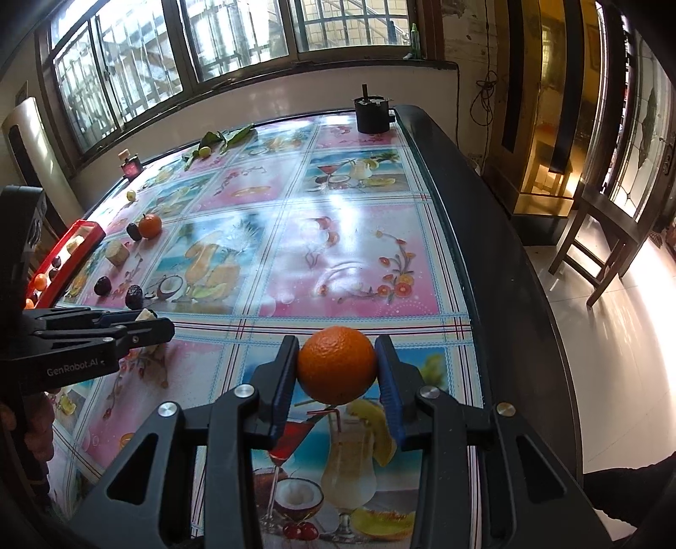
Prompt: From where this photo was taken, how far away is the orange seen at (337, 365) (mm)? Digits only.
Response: 96

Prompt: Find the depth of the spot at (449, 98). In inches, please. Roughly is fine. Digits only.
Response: 37

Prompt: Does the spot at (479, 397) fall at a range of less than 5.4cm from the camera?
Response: No.

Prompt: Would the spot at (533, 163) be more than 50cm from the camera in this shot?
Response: Yes.

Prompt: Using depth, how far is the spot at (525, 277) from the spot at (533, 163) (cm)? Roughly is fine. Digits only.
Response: 112

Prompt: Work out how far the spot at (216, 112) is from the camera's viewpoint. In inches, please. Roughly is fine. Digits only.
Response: 40

